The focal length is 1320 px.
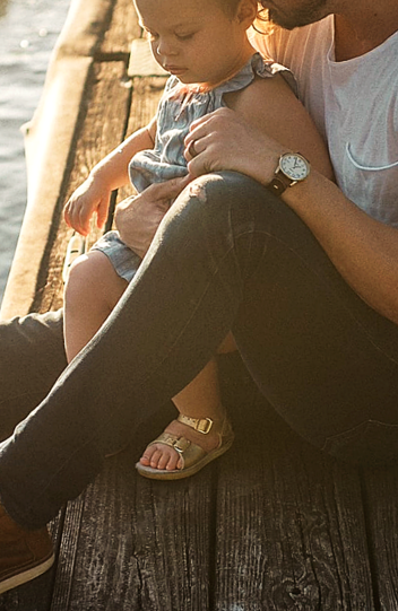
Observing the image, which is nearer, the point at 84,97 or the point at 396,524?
the point at 396,524

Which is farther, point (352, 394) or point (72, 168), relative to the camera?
point (72, 168)

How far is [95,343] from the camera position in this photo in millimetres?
2161

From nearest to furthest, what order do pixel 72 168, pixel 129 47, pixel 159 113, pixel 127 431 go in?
pixel 127 431 → pixel 159 113 → pixel 72 168 → pixel 129 47

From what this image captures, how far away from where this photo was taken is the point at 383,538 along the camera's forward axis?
92.6 inches

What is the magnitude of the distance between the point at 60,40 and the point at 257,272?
2565 millimetres

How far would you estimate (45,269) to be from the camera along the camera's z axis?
126 inches

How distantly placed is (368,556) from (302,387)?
1.03ft

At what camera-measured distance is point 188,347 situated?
2.17m

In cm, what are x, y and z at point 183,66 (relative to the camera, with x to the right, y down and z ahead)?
(-3, -44, 242)

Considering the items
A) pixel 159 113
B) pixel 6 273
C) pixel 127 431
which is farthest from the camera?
pixel 6 273

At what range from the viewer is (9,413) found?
2611 mm

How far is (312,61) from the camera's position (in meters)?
2.40

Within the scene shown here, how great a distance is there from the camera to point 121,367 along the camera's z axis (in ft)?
7.03

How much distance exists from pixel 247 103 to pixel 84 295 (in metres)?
0.47

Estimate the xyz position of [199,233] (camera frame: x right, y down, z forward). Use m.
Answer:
(0.00, -0.12, 2.12)

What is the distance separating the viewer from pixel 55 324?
2618mm

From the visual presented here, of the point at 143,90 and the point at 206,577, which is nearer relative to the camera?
the point at 206,577

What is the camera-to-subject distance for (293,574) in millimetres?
2281

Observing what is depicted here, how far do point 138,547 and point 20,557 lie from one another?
0.22 meters

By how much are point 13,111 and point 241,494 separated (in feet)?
17.2

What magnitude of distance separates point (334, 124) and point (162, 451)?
69 cm

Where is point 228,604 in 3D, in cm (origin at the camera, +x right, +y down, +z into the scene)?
(5, 50, 223)
